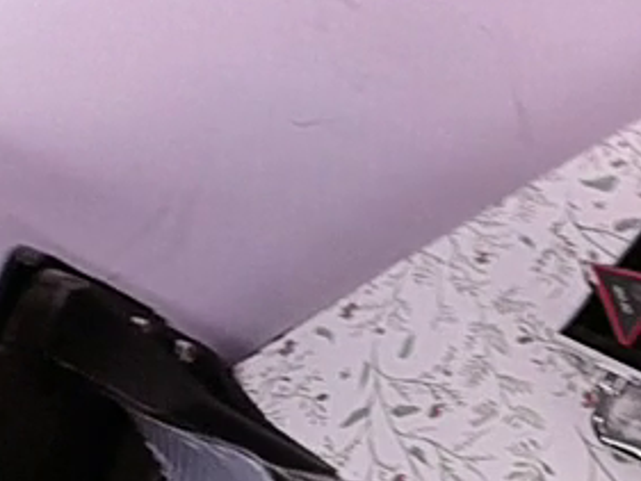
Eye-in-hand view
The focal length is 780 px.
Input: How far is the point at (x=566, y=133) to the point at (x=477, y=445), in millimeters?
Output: roughly 344 mm
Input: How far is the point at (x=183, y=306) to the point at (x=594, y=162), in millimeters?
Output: roughly 396 mm
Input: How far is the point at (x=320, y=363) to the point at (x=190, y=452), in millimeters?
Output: roughly 468 mm
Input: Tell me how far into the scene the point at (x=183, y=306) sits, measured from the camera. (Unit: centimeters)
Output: 73.5 cm from the camera.
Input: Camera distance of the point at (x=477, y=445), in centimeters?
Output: Approximately 48.4 cm.
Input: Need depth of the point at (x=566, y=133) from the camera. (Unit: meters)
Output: Depth: 0.699 m.
